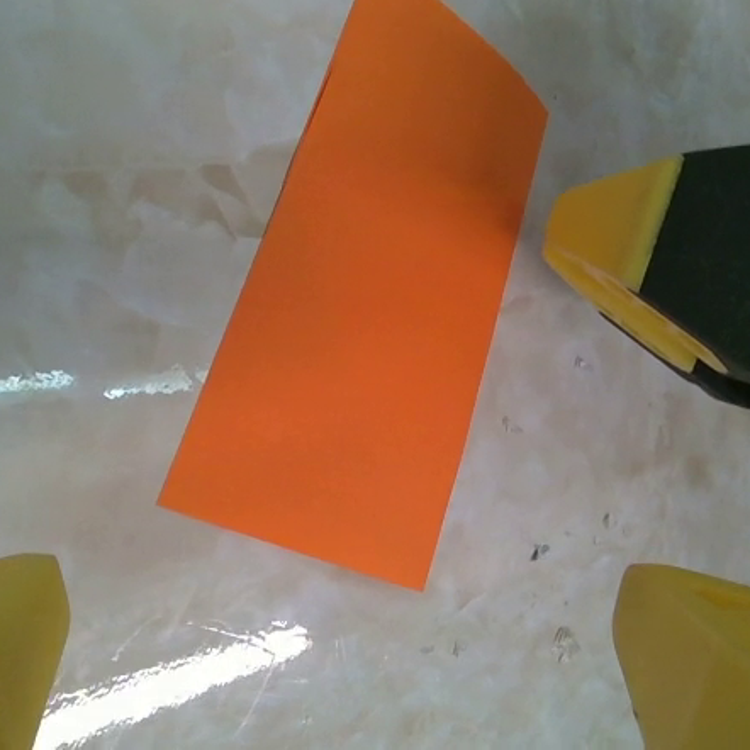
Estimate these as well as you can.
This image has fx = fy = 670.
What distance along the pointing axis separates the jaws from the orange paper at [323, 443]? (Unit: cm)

Approximately 9.8 centimetres

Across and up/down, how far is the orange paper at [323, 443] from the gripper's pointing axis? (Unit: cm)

Left: 0.6 centimetres and down: 4.1 centimetres

